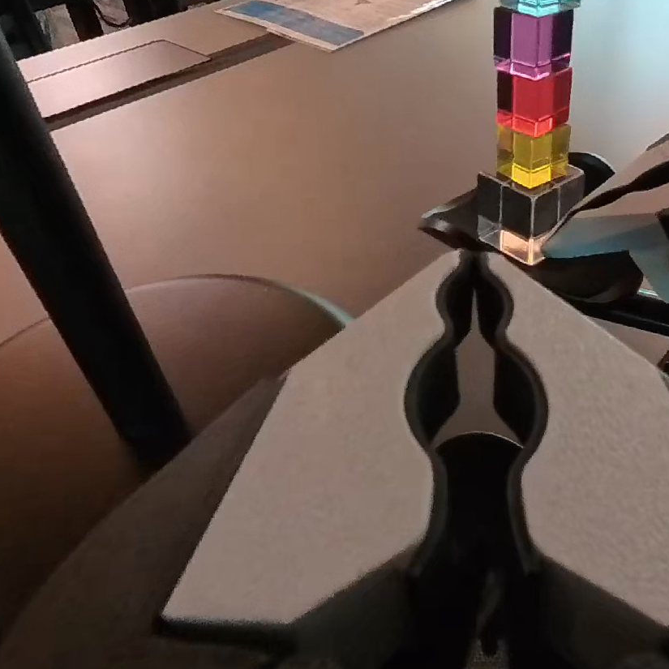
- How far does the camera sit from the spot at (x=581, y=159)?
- roughly 32.7 cm
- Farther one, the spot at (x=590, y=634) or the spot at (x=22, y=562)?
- the spot at (x=22, y=562)
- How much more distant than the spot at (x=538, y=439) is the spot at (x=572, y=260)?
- roughly 21.0 cm
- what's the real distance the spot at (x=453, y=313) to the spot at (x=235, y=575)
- roughly 5.9 cm
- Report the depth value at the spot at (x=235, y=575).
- roughly 7.3 cm
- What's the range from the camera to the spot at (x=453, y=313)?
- roughly 11.4 cm
